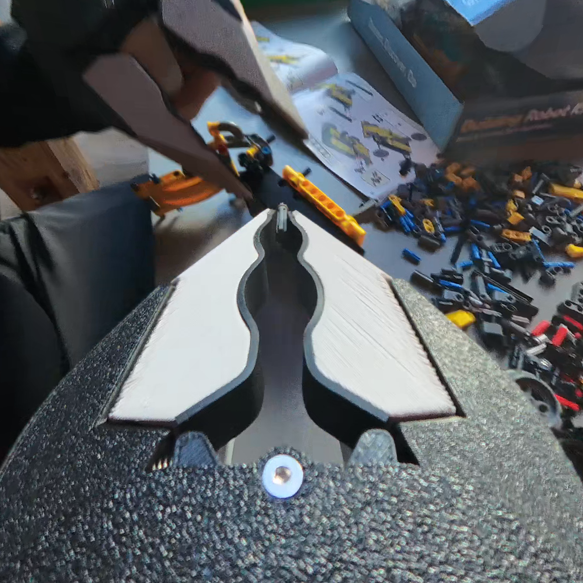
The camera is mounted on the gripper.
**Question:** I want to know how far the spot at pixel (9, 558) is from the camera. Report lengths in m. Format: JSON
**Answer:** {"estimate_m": 0.050}

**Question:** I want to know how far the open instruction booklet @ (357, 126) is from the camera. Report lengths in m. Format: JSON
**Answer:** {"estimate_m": 0.364}

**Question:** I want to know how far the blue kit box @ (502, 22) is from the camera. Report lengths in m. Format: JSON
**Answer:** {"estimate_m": 0.244}

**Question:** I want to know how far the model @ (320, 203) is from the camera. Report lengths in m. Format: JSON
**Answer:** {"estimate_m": 0.228}

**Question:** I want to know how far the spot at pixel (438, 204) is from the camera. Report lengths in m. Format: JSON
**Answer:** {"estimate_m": 0.309}

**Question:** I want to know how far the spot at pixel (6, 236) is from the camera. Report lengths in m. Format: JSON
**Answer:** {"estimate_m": 0.391}

